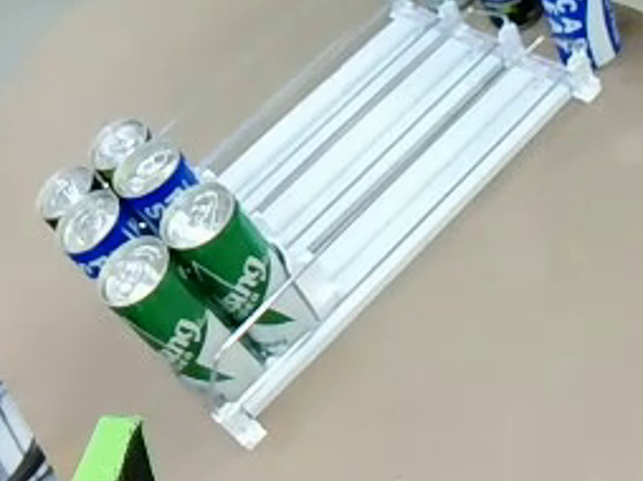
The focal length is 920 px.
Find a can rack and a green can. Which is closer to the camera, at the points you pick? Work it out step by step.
Can rack: at (375, 145), depth ~ 74.3 cm
Green can: at (211, 239), depth ~ 53.9 cm
Comparison: 53.9 < 74.3
Answer: green can
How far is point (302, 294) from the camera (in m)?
0.630
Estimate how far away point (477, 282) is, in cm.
62.7
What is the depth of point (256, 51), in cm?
90.6
